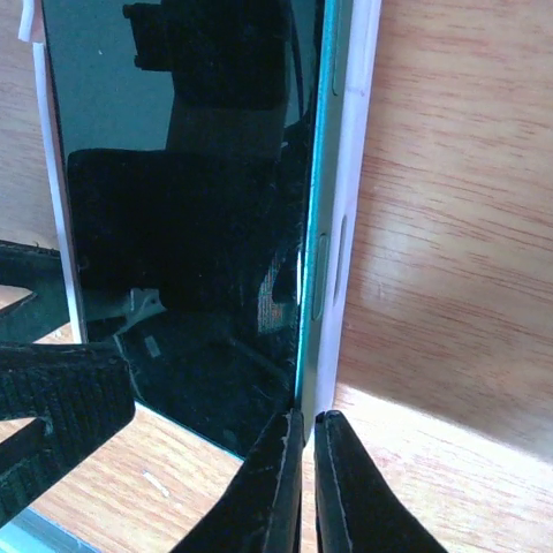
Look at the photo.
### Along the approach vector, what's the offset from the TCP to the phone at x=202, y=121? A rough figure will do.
2 cm

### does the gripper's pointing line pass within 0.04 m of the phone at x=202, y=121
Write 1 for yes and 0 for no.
0

